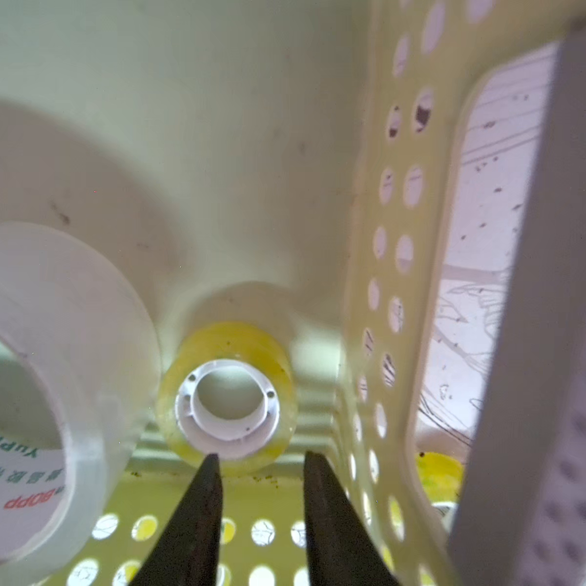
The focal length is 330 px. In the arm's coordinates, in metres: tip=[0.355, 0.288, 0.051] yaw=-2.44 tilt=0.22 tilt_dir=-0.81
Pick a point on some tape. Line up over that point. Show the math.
Tape: at (226, 401)
Going straight down, the gripper lands at: (267, 416)
Gap right in the image ≈ -0.017 m
Gap up in the image ≈ -0.003 m
Image right, in the arm's axes = (cos(yaw), sin(yaw)) = (cos(-2.44), sin(-2.44)) = (-0.764, -0.645)
Image up, in the arm's axes = (-sin(yaw), cos(yaw)) = (0.645, -0.764)
Move = gap right × image right + gap up × image up = -0.017 × (-0.764, -0.645) + (-0.003) × (0.645, -0.764) = (0.011, 0.013) m
Target = tip + move = (0.355, 0.288) + (0.011, 0.013) = (0.366, 0.301) m
Distance to move = √(0.011² + 0.013²) = 0.017 m
Lined up to begin with (within 0.02 m)? 0.017 < 0.02, so yes
